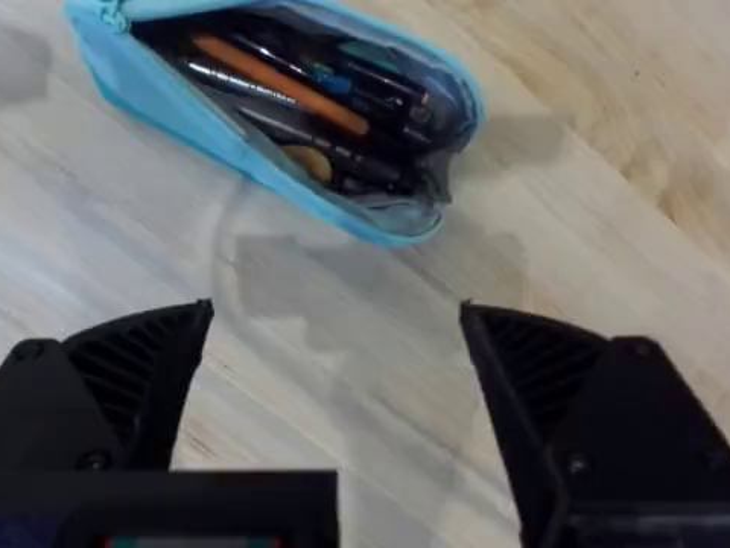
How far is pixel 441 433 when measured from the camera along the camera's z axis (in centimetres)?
41.6

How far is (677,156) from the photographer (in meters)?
0.38

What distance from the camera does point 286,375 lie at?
1.303ft

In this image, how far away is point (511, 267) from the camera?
38.7 centimetres

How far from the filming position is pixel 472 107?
0.936ft

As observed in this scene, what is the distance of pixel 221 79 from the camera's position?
31.0cm

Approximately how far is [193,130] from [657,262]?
12.49 inches

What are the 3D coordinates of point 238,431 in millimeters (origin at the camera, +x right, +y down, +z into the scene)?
(-94, 116, 406)

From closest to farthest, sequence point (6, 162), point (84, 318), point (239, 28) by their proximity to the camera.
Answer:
point (239, 28) → point (6, 162) → point (84, 318)

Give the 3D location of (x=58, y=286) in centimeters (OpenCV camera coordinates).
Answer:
(-21.1, 0.9, 37.1)

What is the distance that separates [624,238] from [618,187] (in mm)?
35

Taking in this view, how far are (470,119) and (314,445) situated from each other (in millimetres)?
256

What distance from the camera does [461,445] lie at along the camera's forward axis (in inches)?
16.52

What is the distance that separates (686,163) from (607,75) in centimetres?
8.0

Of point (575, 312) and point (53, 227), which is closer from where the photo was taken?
point (53, 227)

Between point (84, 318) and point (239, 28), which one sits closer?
point (239, 28)

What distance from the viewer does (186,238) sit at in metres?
0.37

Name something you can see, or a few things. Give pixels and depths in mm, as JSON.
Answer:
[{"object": "pens", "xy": [294, 87], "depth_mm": 311}]
